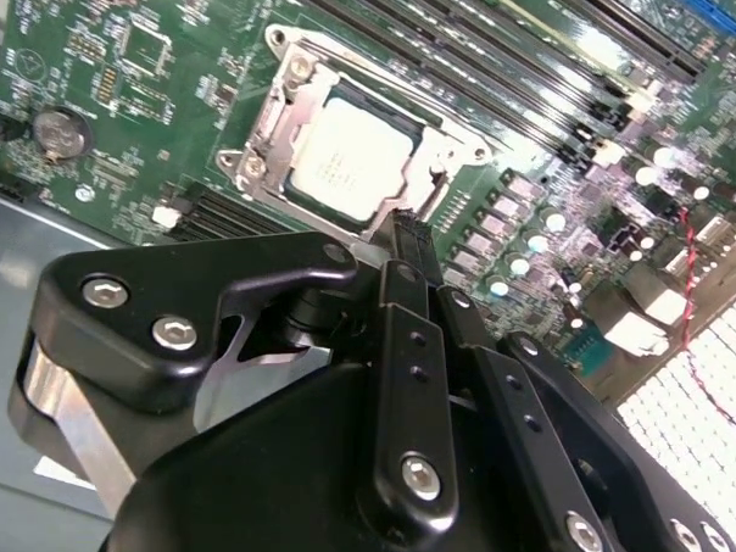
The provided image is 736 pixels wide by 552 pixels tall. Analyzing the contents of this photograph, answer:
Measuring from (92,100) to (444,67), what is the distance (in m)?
0.145

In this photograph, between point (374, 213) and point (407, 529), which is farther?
point (374, 213)

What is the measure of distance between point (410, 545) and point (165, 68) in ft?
0.638

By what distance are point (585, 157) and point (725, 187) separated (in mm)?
69

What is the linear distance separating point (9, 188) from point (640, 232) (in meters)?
0.285

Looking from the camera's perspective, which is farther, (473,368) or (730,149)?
(730,149)

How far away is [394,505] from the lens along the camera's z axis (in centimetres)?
6.1

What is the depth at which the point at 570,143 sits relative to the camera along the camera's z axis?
199 millimetres

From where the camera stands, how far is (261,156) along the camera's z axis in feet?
0.663

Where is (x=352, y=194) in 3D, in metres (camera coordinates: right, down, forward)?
(-0.007, -0.035, 0.207)

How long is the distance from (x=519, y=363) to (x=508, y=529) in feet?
0.130

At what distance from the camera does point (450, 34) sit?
18.0 centimetres

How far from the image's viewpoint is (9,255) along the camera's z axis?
0.195m

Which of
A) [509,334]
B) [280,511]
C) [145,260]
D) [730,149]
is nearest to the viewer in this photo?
[280,511]

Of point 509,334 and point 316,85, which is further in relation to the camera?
point 316,85

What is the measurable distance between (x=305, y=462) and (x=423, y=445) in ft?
0.056

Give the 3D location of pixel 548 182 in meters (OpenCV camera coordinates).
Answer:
(0.080, -0.041, 0.211)

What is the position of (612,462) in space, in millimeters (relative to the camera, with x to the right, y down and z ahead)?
(48, 37, 96)

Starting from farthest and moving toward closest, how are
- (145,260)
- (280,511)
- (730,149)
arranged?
(730,149) > (145,260) > (280,511)

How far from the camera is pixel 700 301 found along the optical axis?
210mm

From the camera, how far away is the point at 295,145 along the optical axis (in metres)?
0.198

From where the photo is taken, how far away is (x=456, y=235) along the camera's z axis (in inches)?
8.87

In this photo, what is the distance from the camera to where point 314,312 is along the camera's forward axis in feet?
0.363
